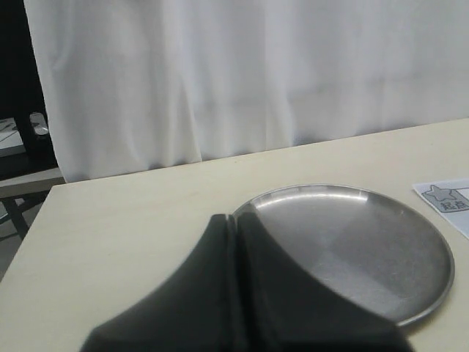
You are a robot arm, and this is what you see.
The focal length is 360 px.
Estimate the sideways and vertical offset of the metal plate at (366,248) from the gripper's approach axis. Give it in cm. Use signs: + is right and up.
(+15.0, -16.9)
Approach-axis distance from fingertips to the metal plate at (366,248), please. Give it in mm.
252
